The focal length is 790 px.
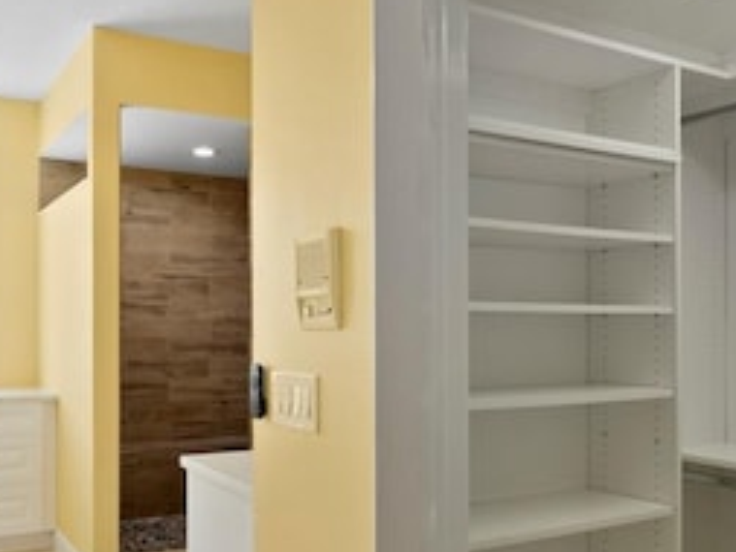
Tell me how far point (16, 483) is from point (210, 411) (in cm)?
139

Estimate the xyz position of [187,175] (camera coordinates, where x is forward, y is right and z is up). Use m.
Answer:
(5.38, -1.25, 0.68)

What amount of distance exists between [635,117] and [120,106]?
8.30 ft

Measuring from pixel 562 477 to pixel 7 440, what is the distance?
127 inches

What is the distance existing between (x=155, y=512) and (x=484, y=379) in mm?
3599

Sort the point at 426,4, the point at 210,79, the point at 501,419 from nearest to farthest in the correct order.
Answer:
1. the point at 426,4
2. the point at 501,419
3. the point at 210,79

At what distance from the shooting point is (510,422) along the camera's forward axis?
2.26 meters

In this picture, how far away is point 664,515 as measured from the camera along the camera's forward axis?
2176 millimetres

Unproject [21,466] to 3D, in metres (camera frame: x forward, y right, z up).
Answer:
(4.29, -1.94, -1.07)

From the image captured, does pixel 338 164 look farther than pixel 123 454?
No

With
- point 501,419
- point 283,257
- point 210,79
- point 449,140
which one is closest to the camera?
point 449,140

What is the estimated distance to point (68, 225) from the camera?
420 cm

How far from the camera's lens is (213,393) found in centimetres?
534

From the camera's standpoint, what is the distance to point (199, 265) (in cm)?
535

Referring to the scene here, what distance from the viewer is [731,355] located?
113 inches

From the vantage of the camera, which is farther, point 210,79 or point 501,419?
point 210,79

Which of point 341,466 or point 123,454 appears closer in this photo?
point 341,466

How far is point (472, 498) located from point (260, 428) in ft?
2.14

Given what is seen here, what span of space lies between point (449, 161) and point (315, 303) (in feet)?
1.32

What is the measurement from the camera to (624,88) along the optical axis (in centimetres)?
242

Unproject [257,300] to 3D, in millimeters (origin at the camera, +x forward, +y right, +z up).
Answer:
(1951, -281, -64)

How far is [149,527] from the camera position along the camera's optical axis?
16.1 feet

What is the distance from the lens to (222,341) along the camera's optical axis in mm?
5391
